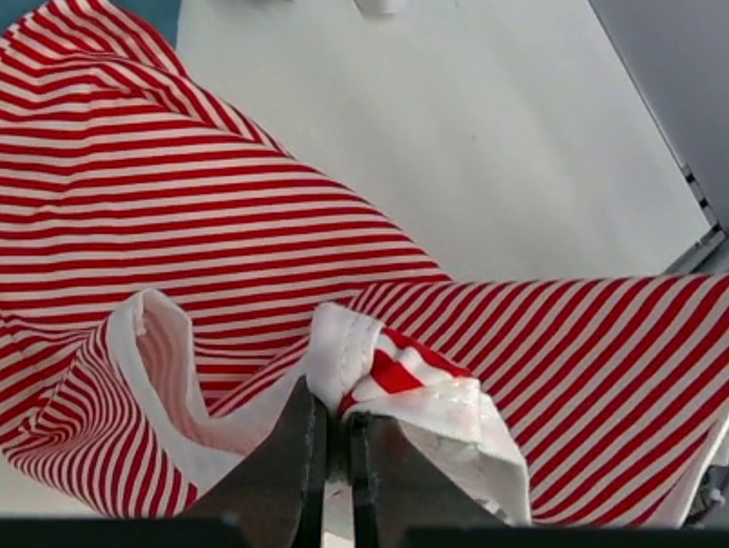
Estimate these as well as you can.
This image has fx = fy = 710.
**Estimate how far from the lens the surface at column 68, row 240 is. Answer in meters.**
0.368 m

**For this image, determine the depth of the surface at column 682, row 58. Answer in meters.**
0.745 m

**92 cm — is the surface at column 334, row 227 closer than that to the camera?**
yes

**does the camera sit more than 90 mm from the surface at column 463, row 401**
yes

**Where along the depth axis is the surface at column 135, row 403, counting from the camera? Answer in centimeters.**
26.0 cm

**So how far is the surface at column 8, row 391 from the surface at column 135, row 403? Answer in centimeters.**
11.4 cm

